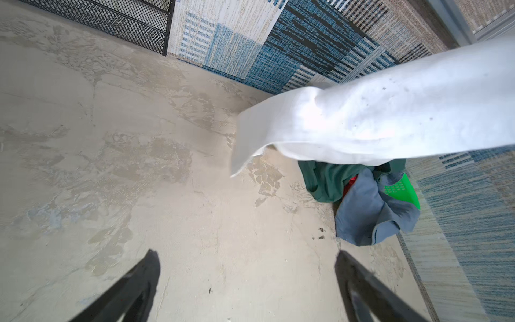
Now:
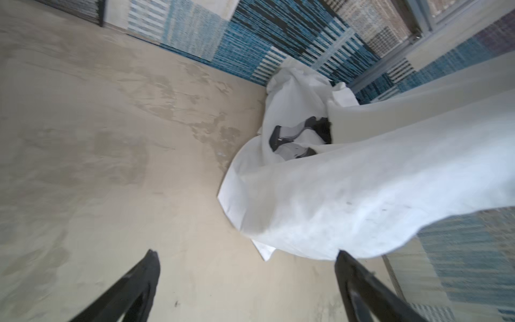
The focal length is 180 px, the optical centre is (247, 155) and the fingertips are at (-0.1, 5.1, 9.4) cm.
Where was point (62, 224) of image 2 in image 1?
[128, 209]
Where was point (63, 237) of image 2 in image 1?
[128, 220]
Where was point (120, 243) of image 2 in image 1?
[168, 230]
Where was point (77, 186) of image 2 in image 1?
[139, 181]
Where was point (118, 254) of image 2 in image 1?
[166, 239]
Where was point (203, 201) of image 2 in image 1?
[235, 203]
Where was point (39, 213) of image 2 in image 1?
[113, 199]
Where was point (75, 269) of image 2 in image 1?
[136, 246]
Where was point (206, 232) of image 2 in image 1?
[236, 231]
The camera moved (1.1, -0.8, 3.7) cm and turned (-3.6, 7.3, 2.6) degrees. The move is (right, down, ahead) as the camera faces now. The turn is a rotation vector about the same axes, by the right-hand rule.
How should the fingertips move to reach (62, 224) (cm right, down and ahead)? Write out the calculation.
Same point in image 1: (128, 209)
Lens distortion: small
Corrected for the turn = (128, 209) rotated by (3.6, -7.3, -2.6) degrees = (97, 208)
Parallax in x = 97 - 62 = 35 px
Pixels from centre = 97 - 247 = -150 px
Depth = (focal length * move right - pixels from centre * move ahead) / parallax = (180 * 1.1 - (-150) * 3.7) / 35 = (198 - (-555)) / 35 = 753 / 35 = 21.5 cm
Right of the camera: about -22.1 cm
Down from the camera: about 7.7 cm
Offset = (right, down, depth) - fingertips = (-22.1, 7.7, 21.5) - (-0.1, 5.1, 9.4) = (-22.0, 2.6, 12.1) cm
Between the fingers? no
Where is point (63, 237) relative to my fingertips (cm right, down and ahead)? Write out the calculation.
Same point in image 1: (128, 220)
Lens distortion: small
Corrected for the turn = (128, 220) rotated by (3.6, -7.3, -2.6) degrees = (98, 219)
Parallax in x = 98 - 63 = 35 px
Pixels from centre = 98 - 247 = -149 px
Depth = (focal length * move right - pixels from centre * move ahead) / parallax = (180 * 1.1 - (-149) * 3.7) / 35 = (198 - (-551.3)) / 35 = 749.3 / 35 = 21.4 cm
Right of the camera: about -21.9 cm
Down from the camera: about 9.2 cm
Offset = (right, down, depth) - fingertips = (-21.9, 9.2, 21.4) - (-0.1, 5.1, 9.4) = (-21.8, 4.1, 12.0) cm
Between the fingers? no
